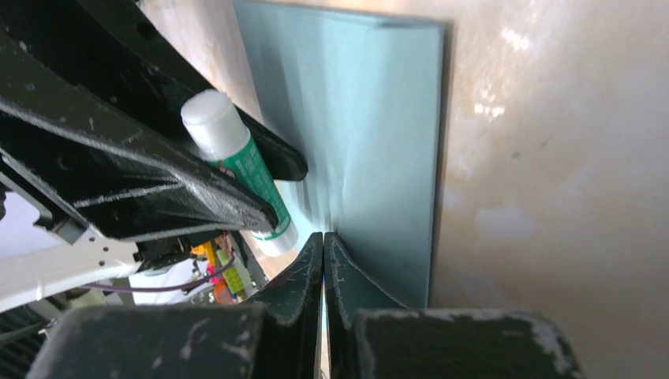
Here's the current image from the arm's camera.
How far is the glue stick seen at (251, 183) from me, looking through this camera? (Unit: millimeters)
approximately 127 millimeters
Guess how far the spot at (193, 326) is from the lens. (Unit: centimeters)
approximately 3 centimeters
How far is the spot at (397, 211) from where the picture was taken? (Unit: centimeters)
approximately 9 centimeters
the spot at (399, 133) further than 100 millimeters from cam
no
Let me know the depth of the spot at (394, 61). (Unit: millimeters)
approximately 71 millimeters
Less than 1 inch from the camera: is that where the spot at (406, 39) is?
no
